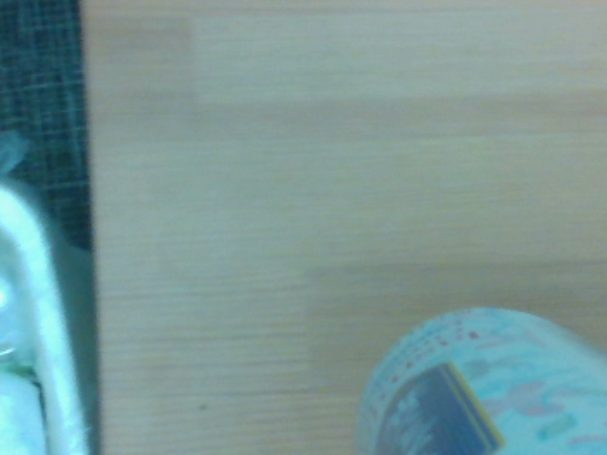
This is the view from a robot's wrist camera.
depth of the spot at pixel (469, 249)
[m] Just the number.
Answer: 0.349
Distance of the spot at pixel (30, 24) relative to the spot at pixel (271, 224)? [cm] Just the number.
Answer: 42.3
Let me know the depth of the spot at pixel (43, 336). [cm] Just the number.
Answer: 43.5
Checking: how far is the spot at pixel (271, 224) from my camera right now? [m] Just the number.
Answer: 0.350
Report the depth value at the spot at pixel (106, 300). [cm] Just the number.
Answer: 34.9
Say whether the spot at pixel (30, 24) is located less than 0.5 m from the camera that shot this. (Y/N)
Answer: N
